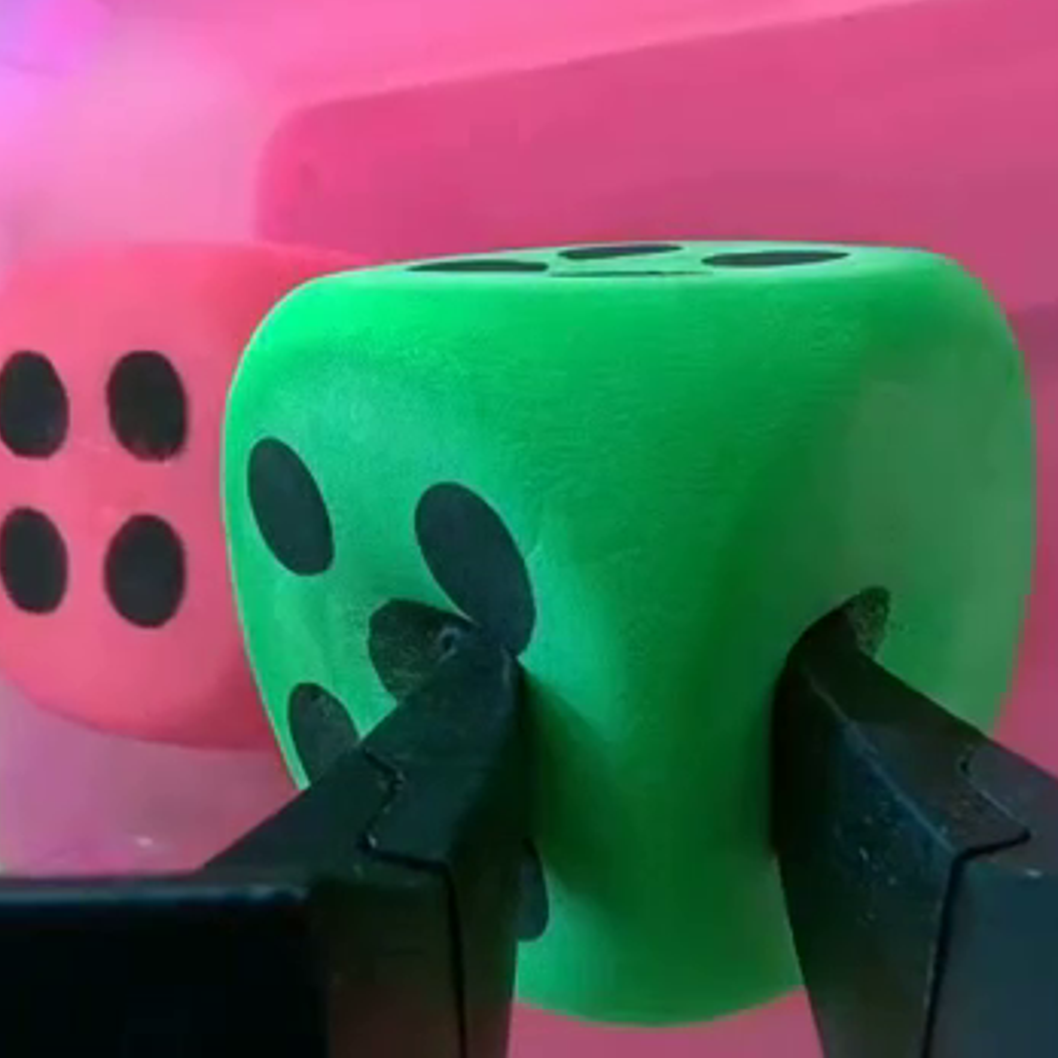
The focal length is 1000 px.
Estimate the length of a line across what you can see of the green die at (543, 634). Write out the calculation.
Physical size: about 9.8 cm
Edges: (248, 634), (1016, 634)
Size in pixels = 1016 - 248 = 768 px
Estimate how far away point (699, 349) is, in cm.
8.5
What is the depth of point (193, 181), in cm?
21.7
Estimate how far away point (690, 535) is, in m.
0.085
